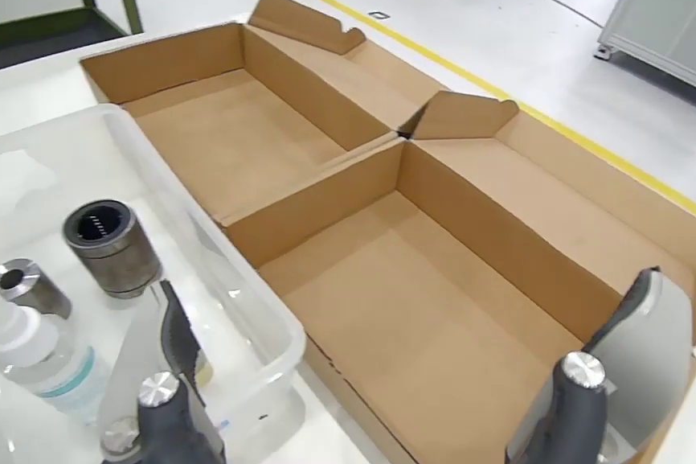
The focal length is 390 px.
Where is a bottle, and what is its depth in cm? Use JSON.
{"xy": [38, 350], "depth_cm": 19.7}
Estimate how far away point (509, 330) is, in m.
0.360
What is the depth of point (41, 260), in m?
0.341
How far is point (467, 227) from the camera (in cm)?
40.3
